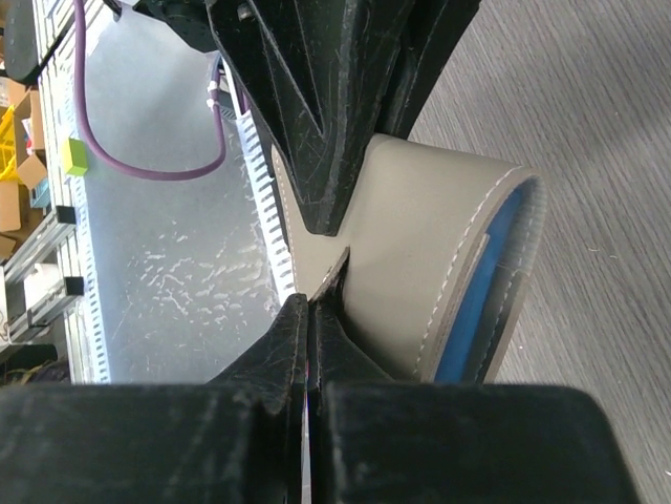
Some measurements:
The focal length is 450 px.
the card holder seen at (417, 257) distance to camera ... 0.12 meters
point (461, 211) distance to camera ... 0.11 meters
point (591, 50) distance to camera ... 0.27 meters
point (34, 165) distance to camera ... 2.44 meters
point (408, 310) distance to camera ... 0.12 meters
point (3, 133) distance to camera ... 2.63 meters
